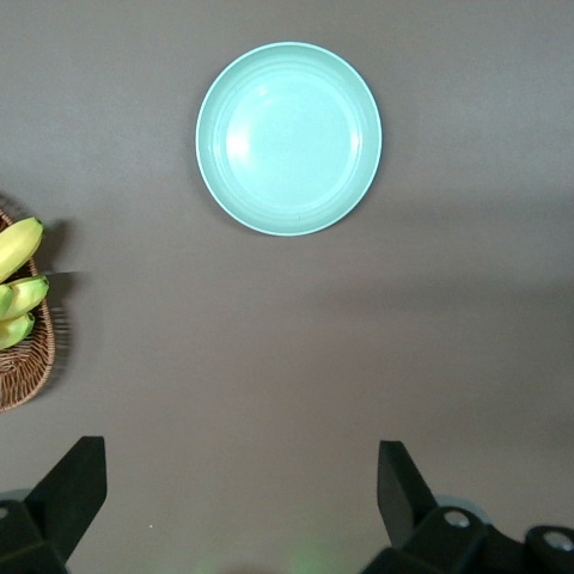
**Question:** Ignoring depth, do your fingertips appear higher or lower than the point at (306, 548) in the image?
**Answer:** higher

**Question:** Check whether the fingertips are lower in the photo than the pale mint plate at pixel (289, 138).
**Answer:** yes

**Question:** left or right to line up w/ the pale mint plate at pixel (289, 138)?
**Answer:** right

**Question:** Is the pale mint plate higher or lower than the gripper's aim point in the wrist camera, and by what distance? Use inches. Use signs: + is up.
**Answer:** 7.9

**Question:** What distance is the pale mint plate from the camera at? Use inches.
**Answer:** 20.1

